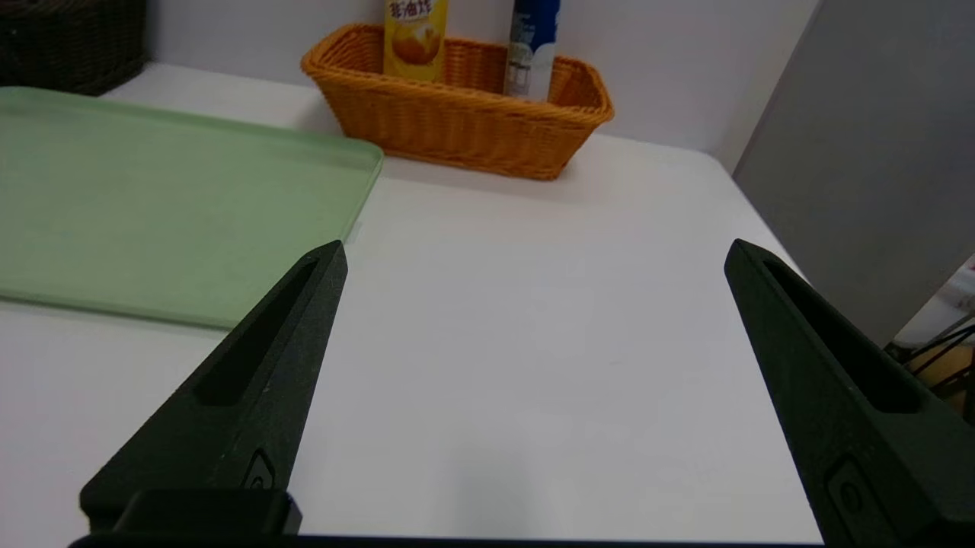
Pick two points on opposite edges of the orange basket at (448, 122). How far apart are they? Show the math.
True size ≈ 25.8 cm
Opposite edges: (309, 76), (597, 126)
Size in pixels = √((597 − 309)² + (126 − 76)²) = 292 px
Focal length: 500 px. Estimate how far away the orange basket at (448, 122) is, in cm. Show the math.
Distance = focal length × true size ÷ size in pixels = 500 × 25.8 ÷ 292 = 44.2 cm
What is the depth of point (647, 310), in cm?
37.4
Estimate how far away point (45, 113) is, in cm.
45.6
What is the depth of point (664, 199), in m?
0.530
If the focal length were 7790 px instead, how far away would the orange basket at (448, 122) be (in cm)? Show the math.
Distance = focal length × true size ÷ size in pixels = 7790 × 25.8 ÷ 292 = 688.3 cm
